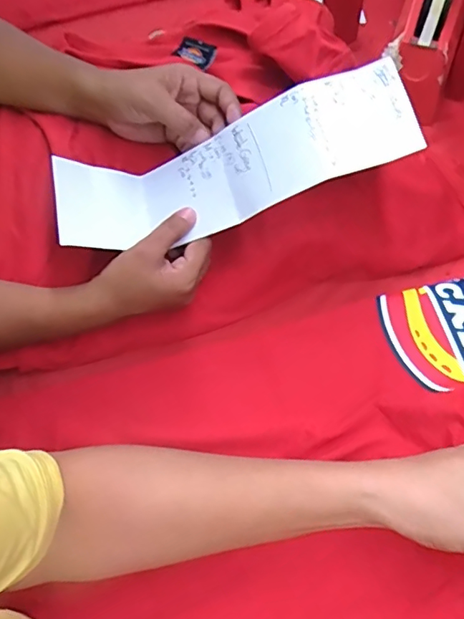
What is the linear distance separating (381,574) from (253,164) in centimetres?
32.5

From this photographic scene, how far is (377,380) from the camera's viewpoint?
445 mm

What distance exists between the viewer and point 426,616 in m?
0.355

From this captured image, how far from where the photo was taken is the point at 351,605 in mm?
367

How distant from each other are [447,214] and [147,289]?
30.4 cm

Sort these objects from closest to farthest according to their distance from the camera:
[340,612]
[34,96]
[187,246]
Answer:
[340,612] → [187,246] → [34,96]

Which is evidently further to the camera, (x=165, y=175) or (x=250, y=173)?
(x=165, y=175)

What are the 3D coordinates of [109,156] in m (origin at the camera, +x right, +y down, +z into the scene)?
(-0.112, -0.140, 0.464)

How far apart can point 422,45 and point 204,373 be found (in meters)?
0.433

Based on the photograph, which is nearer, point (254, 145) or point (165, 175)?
point (254, 145)

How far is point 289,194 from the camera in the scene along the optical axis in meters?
0.388

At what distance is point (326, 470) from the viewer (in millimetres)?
321

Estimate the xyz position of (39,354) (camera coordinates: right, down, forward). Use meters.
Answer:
(-0.172, 0.040, 0.453)

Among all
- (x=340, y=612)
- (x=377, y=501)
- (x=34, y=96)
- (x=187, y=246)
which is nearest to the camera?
(x=377, y=501)

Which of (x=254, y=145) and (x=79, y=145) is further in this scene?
(x=79, y=145)

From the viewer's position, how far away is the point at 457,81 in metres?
0.629

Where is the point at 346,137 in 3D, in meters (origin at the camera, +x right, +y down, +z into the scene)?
(0.086, -0.129, 0.378)

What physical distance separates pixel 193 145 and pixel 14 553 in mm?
329

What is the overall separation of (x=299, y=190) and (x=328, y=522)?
0.233 metres

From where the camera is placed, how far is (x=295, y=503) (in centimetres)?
31.3

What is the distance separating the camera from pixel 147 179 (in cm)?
46.2

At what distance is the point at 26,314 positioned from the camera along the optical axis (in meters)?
0.428

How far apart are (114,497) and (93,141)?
313 millimetres
